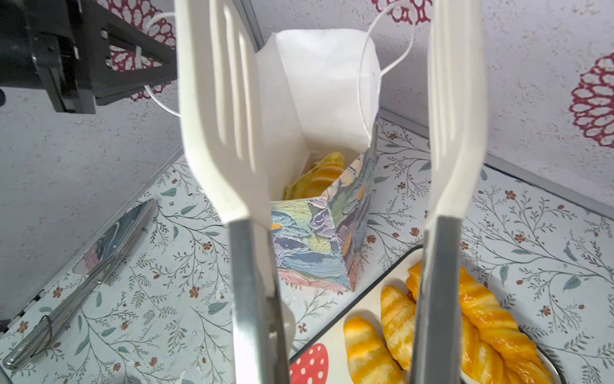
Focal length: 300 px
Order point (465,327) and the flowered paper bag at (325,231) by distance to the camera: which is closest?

the flowered paper bag at (325,231)

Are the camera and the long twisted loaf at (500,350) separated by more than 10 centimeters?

yes

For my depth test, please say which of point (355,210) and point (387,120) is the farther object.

point (387,120)

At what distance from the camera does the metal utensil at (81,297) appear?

roughly 55.2 centimeters

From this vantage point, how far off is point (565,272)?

roughly 39.3 centimeters

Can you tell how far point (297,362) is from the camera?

roughly 41.4 centimeters

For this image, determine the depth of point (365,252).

roughly 48.5 centimeters

